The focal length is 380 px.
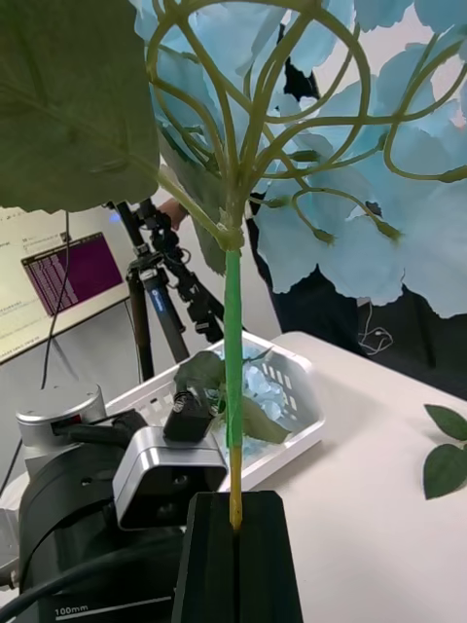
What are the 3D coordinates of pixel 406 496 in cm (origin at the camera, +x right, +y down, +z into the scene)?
(20.1, 20.8, 42.8)

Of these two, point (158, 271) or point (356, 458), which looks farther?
point (158, 271)

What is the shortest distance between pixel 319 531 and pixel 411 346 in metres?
1.829

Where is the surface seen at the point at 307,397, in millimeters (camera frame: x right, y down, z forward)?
(117, 125, 562)

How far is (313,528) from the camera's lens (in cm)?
43.4

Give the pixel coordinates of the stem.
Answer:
(231, 370)

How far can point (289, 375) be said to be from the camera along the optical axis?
1.941 ft

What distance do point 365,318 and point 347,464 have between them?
6.979 feet

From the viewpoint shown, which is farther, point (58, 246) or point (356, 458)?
point (58, 246)

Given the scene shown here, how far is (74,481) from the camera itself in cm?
22.5

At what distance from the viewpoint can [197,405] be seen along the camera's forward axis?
0.547ft

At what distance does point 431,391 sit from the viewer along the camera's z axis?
22.35 inches

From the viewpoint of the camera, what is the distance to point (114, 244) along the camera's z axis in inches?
72.50

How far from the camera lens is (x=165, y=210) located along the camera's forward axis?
90.6 cm

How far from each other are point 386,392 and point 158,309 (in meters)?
0.576

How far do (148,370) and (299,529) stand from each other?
2.731 ft

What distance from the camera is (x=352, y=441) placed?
53.5cm

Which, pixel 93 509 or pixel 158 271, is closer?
pixel 93 509
